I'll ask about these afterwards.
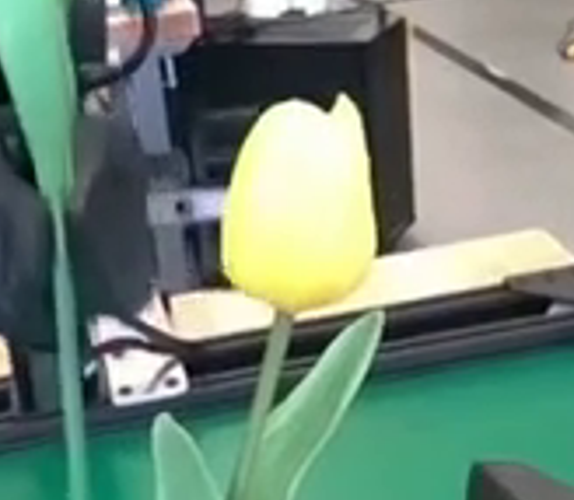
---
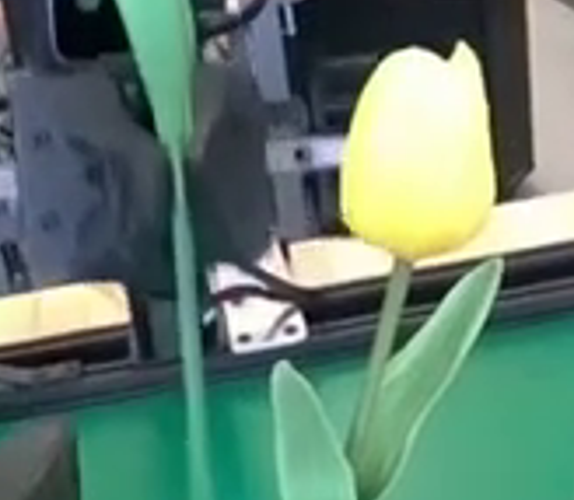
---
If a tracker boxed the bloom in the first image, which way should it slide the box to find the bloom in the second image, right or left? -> right
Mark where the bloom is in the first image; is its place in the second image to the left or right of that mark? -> right
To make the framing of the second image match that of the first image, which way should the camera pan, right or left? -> right
